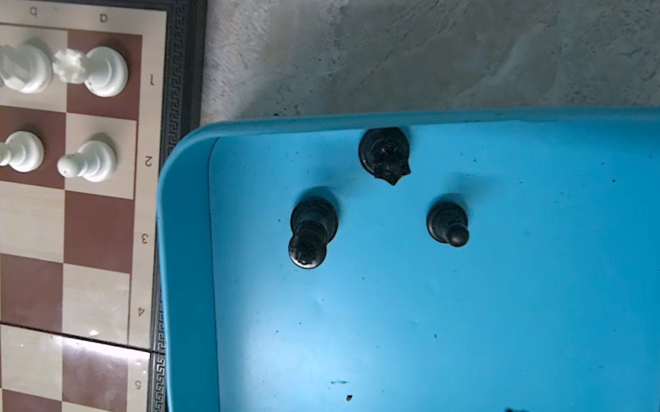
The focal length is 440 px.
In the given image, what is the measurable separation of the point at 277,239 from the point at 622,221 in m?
0.133

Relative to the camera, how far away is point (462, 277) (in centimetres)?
19.0

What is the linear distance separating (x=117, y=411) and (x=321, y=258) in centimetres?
12.7

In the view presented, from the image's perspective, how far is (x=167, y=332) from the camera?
0.138 m

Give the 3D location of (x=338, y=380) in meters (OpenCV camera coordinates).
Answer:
(0.002, 0.072, 0.202)

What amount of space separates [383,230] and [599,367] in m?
0.100

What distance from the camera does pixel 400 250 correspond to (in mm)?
189

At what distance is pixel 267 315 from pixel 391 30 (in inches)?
4.86

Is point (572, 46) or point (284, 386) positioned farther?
point (284, 386)

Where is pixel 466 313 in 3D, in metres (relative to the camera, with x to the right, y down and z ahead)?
(0.055, 0.041, 0.193)

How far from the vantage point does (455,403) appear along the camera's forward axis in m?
0.201

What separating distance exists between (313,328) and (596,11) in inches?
6.26

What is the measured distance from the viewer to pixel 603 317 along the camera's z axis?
0.191 m

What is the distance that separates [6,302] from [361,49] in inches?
7.41

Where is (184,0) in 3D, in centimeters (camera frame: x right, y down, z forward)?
(-5.6, -7.4, 16.2)

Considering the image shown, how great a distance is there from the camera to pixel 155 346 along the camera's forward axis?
18.8 centimetres

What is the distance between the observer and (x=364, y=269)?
19.1 centimetres

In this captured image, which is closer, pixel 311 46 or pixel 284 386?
pixel 311 46

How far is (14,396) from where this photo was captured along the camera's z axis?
19.6cm

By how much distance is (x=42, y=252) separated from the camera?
0.597ft
